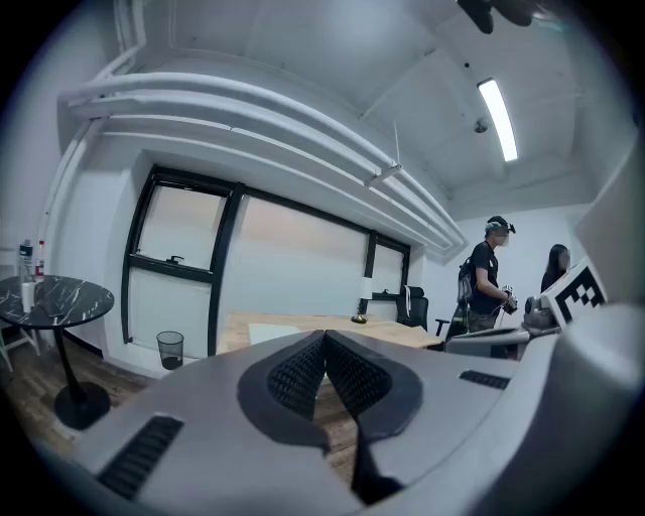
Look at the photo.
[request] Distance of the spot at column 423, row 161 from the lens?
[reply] 2.02 m
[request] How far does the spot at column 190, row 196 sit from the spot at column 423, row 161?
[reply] 3.20 m
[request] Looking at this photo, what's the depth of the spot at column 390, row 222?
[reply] 1.72 m
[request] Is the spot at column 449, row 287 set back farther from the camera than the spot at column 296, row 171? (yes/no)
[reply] yes
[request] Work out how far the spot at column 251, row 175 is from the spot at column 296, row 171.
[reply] 0.38 m
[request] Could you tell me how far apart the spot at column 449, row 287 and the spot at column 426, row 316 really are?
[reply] 1.15 m
